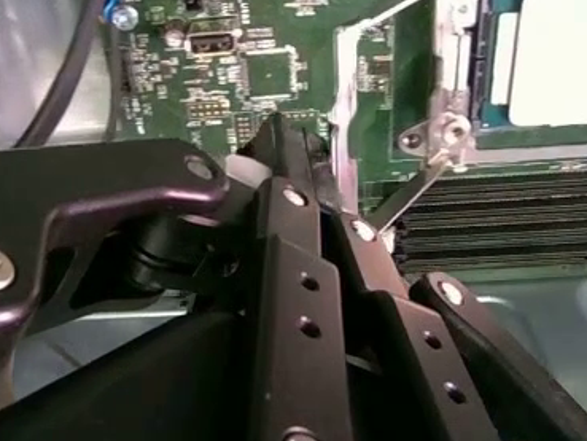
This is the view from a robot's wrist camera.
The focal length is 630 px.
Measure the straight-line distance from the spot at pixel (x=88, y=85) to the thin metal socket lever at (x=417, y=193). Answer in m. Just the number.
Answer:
0.119
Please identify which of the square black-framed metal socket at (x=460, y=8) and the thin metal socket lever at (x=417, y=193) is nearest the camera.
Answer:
square black-framed metal socket
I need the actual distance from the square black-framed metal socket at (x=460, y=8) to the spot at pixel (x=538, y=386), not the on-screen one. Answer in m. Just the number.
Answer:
0.116
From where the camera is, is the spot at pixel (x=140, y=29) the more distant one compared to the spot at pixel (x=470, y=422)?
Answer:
yep
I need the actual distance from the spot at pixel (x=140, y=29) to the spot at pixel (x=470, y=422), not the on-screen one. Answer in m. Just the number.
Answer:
0.152
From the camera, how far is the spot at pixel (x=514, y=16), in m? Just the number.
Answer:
0.184
